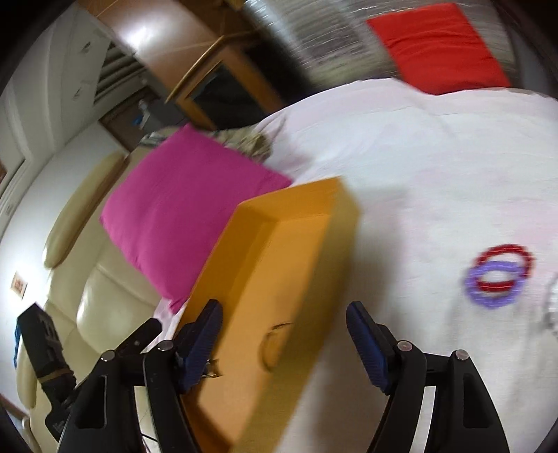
1. Which is farther out, pixel x=312, y=102 or pixel x=146, y=106? Return JSON.
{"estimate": "pixel x=146, y=106"}
2. what is distance of pixel x=304, y=323 to the camera
(Unit: centimeters) Return JSON.
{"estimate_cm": 17.7}
3. I'm trying to tell which is farther from the camera, pixel x=292, y=162 or pixel x=196, y=273. Return JSON.
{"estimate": "pixel x=292, y=162"}
4. How far do you reckon pixel x=342, y=391 is from pixel x=312, y=102? (Unit: centimeters) Return JSON.
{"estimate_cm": 62.5}
